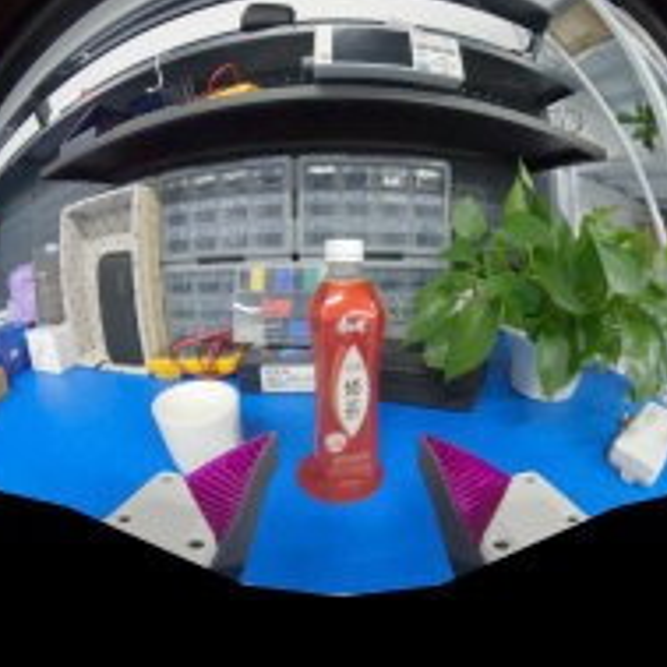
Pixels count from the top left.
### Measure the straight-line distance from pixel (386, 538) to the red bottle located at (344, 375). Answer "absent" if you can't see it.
about 14.3 cm

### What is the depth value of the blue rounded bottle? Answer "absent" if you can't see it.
absent

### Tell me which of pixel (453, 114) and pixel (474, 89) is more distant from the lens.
pixel (474, 89)

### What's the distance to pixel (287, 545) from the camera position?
about 20.4 cm

